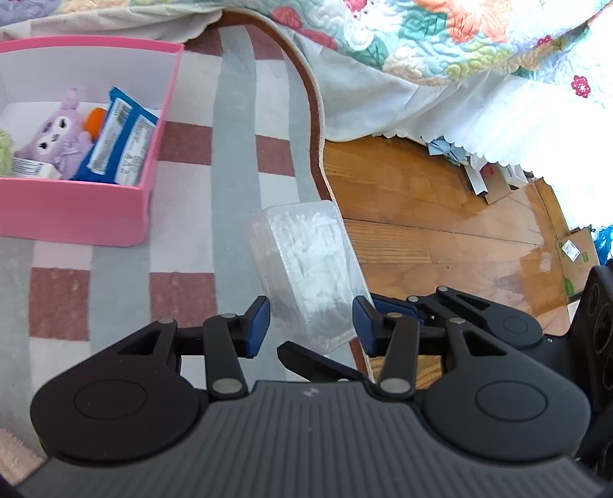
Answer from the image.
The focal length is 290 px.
[request] Range to the spot at pixel (526, 199) (centimetres)? A rough figure will do.
[reply] 120 cm
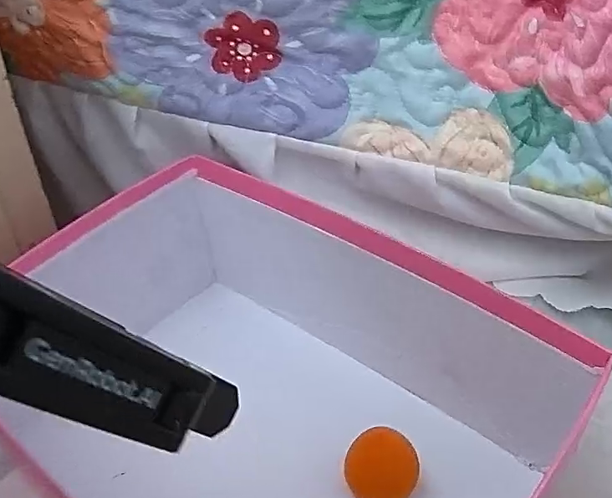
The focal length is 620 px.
[request] Range to the spot at pixel (609, 219) (centimetres)? A rough figure will do.
[reply] 33 cm
